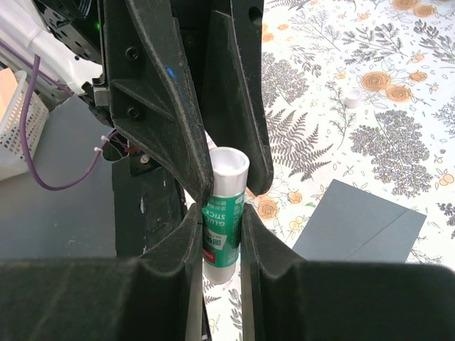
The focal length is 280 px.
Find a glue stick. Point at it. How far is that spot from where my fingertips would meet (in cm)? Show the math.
Where the fingertips would meet: pixel (225, 209), depth ≈ 14.9 cm
Glue stick: pixel (223, 211), depth ≈ 11.8 cm
Ahead = object depth - fingertip depth = 11.8 - 14.9 = -3.1 cm
Right of the fingertips ≈ 0.0 cm
Down from the fingertips ≈ -0.3 cm
Distance = √(ahead² + right² + down²) = √((-3.1)² + 0.0² + (-0.3)²) = 3.1 cm
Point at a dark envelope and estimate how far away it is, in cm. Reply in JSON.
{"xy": [354, 225], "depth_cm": 33.0}
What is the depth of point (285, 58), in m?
0.509
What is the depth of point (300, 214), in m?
0.361
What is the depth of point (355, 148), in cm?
37.8
